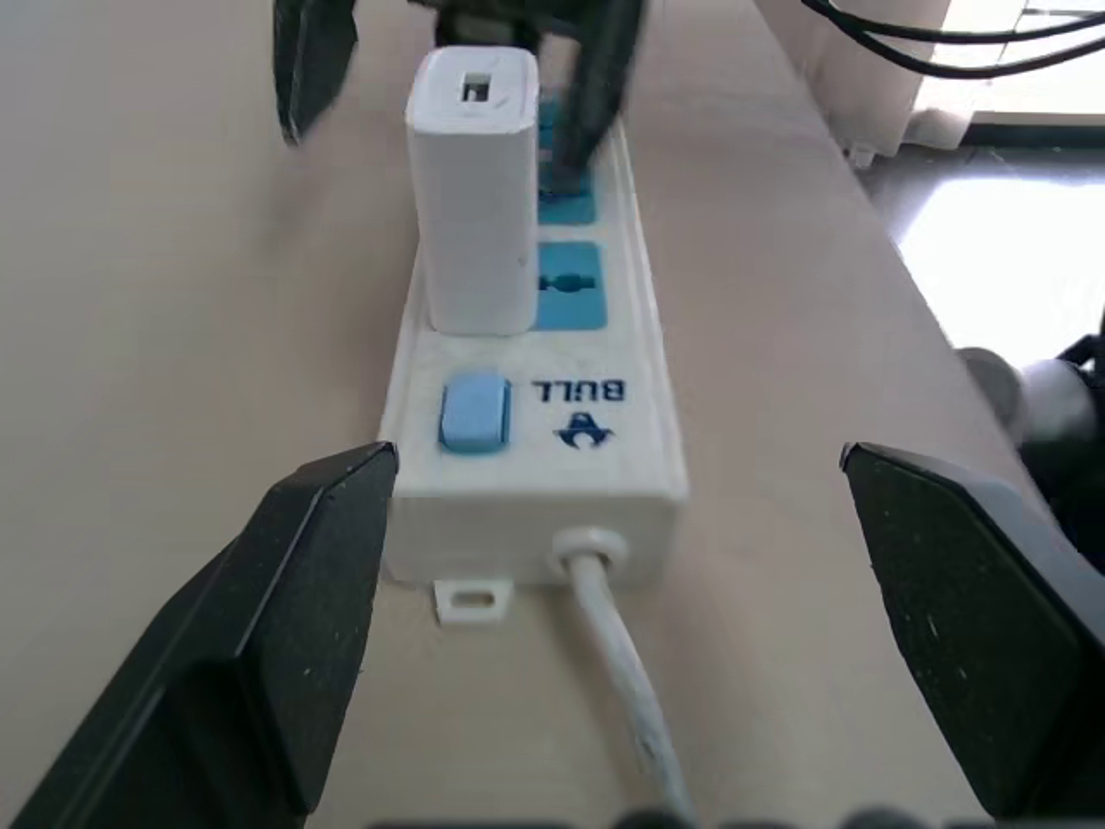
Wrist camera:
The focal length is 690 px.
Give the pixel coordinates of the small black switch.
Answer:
I don't see the small black switch anywhere in the frame.
